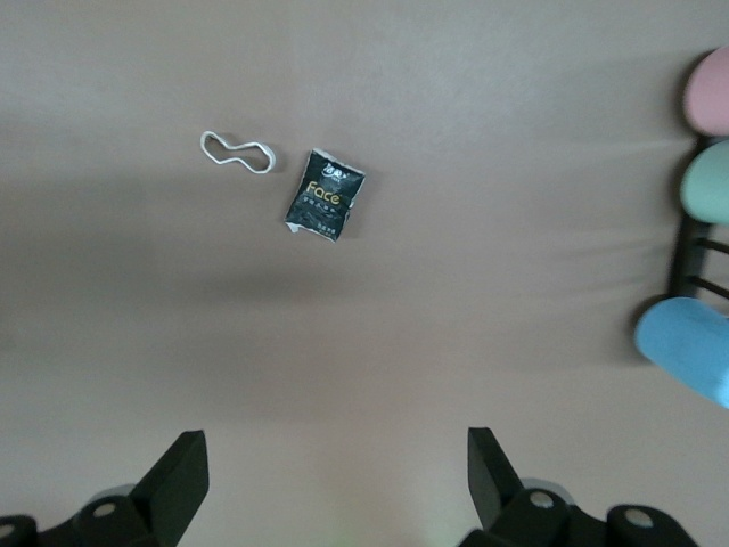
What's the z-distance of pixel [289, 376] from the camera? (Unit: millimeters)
495 mm
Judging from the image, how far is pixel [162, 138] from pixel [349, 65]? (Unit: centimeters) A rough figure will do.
19 cm
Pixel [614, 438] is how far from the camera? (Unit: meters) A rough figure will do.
0.52 m
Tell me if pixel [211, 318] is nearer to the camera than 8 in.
nope
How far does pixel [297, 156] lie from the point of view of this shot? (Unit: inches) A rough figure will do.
17 in
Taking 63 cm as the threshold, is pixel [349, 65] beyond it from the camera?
nope
